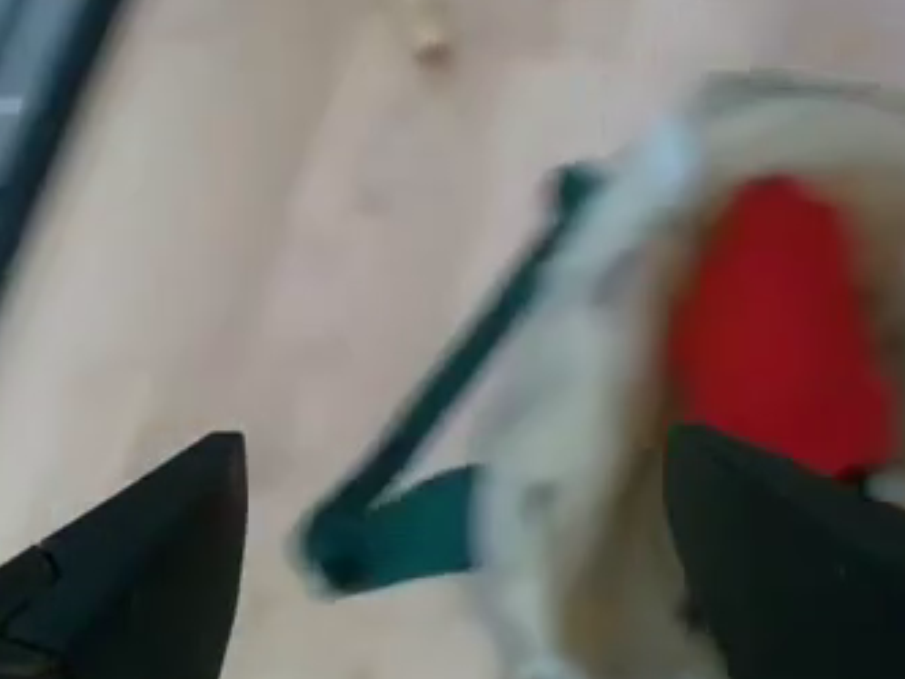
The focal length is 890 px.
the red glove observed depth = 252 millimetres
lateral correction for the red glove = 106 millimetres right
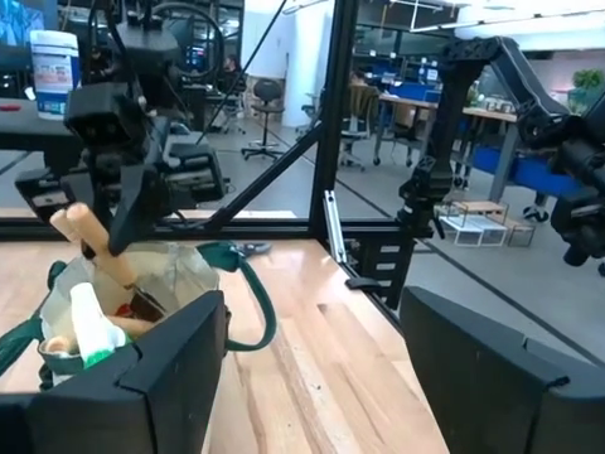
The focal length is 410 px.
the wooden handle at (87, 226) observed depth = 306 millimetres
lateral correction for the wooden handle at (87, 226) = 149 millimetres left
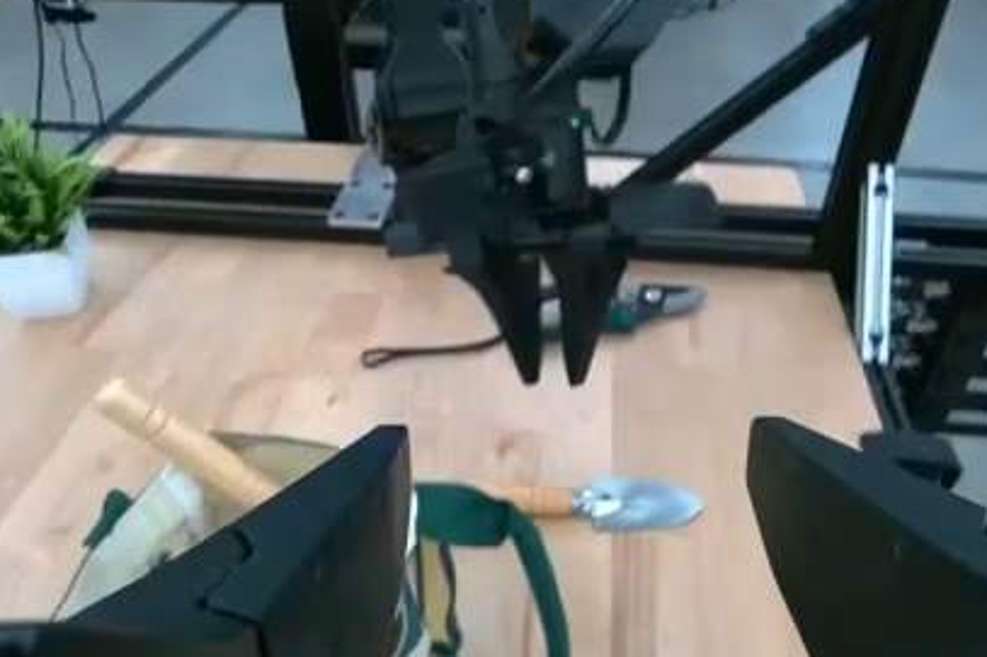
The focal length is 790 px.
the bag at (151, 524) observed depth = 323 millimetres
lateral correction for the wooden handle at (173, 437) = 149 millimetres left
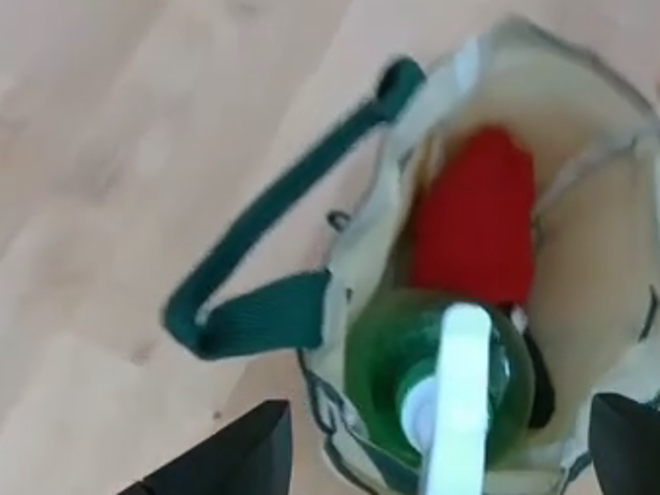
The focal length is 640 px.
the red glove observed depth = 309 millimetres
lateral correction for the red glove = 37 millimetres right
